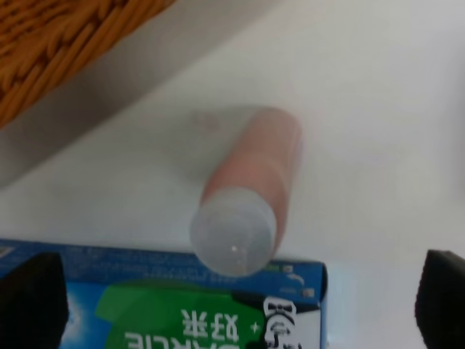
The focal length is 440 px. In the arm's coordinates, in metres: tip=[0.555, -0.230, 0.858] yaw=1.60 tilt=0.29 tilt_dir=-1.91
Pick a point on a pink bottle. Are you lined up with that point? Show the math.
Pink bottle: pixel (237, 227)
Going straight down, the gripper lands at: (261, 258)
Offset right in the picture ≈ -0.007 m
Offset up in the picture ≈ 0.011 m
Picture right, in the arm's axes = (cos(yaw), sin(yaw)) = (cos(1.60), sin(1.60)) = (-0.029, 1.000)
Picture up, in the arm's axes = (-sin(yaw), cos(yaw)) = (-1.000, -0.029)
Move = offset right · picture right + offset up · picture up = -0.007 · (-0.029, 1.000) + 0.011 · (-1.000, -0.029) = (-0.011, -0.007) m
New position = tip + move = (0.555, -0.230) + (-0.011, -0.007) = (0.544, -0.237) m
Length of the move = √((-0.011)² + (-0.007)²) = 0.013 m
Lined up (within 0.02 m)? 0.013 < 0.02, so yes
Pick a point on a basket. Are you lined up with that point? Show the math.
Basket: pixel (51, 38)
Going straight down, the gripper lands at: (261, 258)
Offset right in the picture ≈ -0.080 m
Offset up in the picture ≈ 0.066 m
Picture right, in the arm's axes = (cos(yaw), sin(yaw)) = (cos(1.60), sin(1.60)) = (-0.029, 1.000)
Picture up, in the arm's axes = (-sin(yaw), cos(yaw)) = (-1.000, -0.029)
Move = offset right · picture right + offset up · picture up = -0.080 · (-0.029, 1.000) + 0.066 · (-1.000, -0.029) = (-0.064, -0.082) m
New position = tip + move = (0.555, -0.230) + (-0.064, -0.082) = (0.491, -0.312) m
Length of the move = √((-0.064)² + (-0.082)²) = 0.104 m
Lined up (within 0.02 m)? 0.104 ≥ 0.02, so no
